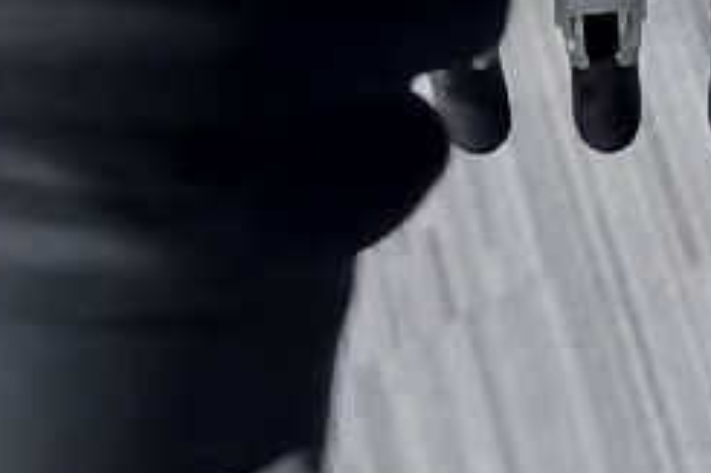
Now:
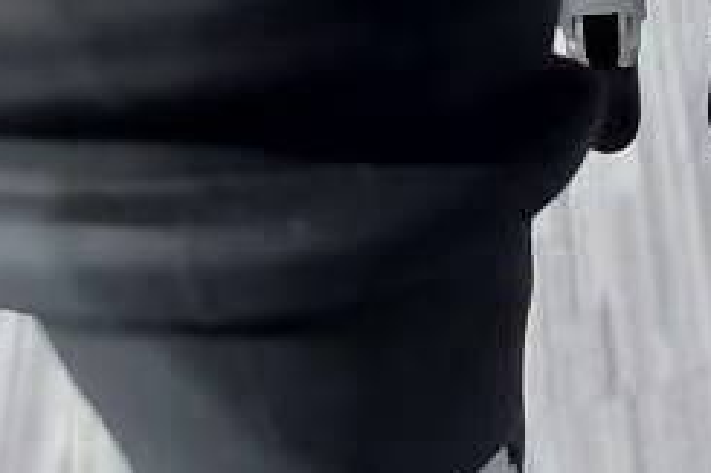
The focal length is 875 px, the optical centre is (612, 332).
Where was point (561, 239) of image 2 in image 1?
hidden
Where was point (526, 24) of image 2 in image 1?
on the gripper
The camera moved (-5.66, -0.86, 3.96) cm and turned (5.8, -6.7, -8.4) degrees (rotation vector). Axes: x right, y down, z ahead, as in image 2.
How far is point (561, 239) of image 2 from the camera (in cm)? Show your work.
Match in image 1: hidden, so can't triangulate
Depth by eye ~ 87.8 cm
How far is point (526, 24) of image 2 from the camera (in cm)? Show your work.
Match in image 1: it moves with the camera, so can't triangulate
Depth by eye ~ 5.1 cm
